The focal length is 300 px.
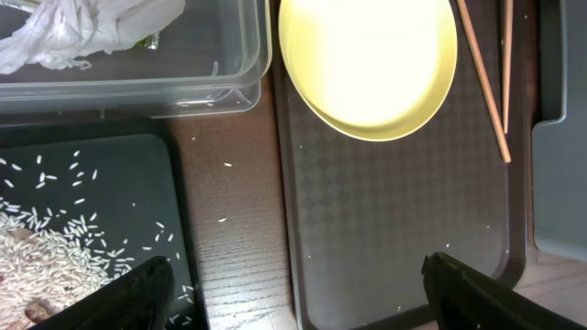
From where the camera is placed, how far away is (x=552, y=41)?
344 millimetres

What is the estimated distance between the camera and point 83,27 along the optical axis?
178 millimetres

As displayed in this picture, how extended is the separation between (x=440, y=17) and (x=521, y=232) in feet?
0.91

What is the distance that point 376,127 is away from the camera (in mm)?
290

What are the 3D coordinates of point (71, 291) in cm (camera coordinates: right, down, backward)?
(-16.6, 9.2, -21.7)

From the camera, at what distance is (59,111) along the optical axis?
211mm

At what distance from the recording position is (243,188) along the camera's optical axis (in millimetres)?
259

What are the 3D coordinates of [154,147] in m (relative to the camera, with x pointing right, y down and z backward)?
(-0.110, -0.014, -0.231)

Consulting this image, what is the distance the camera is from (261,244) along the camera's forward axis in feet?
0.88

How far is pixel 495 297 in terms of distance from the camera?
6.5 centimetres

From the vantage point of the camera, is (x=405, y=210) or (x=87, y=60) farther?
(x=405, y=210)

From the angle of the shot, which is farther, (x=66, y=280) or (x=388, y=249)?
(x=388, y=249)

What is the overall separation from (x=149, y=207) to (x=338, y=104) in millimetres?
186

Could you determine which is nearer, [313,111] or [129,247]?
[129,247]

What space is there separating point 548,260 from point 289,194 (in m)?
0.38

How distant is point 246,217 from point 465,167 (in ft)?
0.83

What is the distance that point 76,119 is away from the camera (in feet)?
0.70
